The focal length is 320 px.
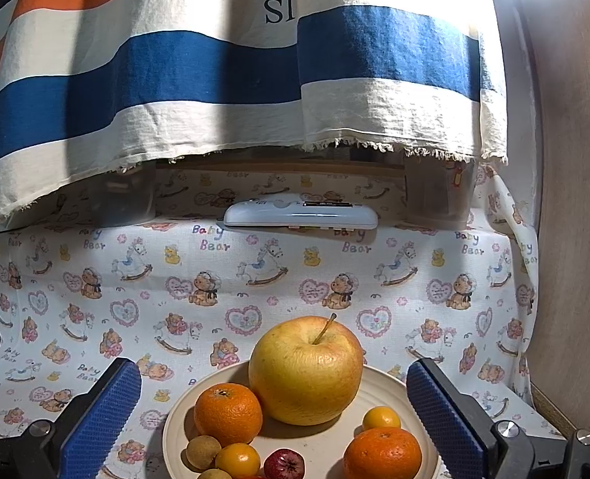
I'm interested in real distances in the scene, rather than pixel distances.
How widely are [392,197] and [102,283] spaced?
1.185 feet

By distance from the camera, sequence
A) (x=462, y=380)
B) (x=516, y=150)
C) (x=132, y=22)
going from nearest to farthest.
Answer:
(x=132, y=22)
(x=462, y=380)
(x=516, y=150)

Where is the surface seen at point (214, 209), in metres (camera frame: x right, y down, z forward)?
(-0.095, -0.036, 0.372)

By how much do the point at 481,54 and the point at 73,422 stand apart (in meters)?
0.334

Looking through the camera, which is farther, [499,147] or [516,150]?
[516,150]

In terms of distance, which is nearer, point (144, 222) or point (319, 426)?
point (319, 426)

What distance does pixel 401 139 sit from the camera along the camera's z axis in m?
0.222

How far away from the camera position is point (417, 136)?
0.727ft

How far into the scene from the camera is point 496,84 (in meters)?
0.207

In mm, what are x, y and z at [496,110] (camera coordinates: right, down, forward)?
(167, -110, 211)

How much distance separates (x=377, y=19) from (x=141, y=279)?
31.7cm

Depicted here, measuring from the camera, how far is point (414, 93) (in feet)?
0.699

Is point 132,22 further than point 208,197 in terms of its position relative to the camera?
No

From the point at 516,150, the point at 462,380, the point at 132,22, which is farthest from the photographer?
the point at 516,150

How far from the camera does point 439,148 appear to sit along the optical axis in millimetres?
225

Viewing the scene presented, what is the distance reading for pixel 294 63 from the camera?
0.298 metres

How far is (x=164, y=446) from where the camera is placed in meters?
0.157

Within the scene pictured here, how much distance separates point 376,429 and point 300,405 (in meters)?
0.055

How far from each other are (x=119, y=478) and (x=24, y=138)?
0.271 metres

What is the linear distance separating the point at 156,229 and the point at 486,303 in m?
0.350

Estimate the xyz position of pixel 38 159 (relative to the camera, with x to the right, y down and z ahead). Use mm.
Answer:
(-212, -73, 199)

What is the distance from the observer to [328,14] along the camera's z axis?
210 mm

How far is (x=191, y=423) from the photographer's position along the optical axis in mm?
202
